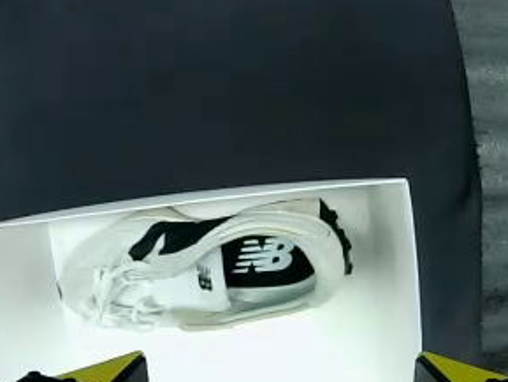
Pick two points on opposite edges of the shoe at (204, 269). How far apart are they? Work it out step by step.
True span ≈ 8.9 cm
Edges: (201, 220), (208, 329)
Span in the image = √((208 - 201)² + (329 - 220)²) = 109 px
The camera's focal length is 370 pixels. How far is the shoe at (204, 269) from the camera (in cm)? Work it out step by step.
Distance from the camera = focal length × true span / span in the image = 370 × 8.9 / 109 = 30.2 cm
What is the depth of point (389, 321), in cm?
29.8
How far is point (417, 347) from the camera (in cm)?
21.8
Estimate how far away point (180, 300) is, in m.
0.293
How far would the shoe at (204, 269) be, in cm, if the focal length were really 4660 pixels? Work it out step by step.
Distance from the camera = focal length × true span / span in the image = 4660 × 8.9 / 109 = 380.5 cm
